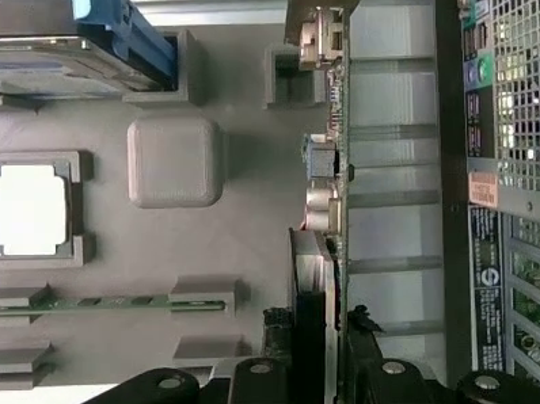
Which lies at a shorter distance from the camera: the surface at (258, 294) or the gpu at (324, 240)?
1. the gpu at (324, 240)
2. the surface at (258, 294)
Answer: 1.
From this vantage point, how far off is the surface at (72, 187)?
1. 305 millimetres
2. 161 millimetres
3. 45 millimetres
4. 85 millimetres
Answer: 1.
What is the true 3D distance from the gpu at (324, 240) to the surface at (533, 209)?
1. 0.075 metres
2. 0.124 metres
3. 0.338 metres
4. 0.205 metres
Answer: 2.
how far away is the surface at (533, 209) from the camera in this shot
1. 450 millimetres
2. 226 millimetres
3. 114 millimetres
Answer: 2.
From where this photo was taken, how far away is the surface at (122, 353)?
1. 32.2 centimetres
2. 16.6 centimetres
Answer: 1.
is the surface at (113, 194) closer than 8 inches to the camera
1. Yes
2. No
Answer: 2.
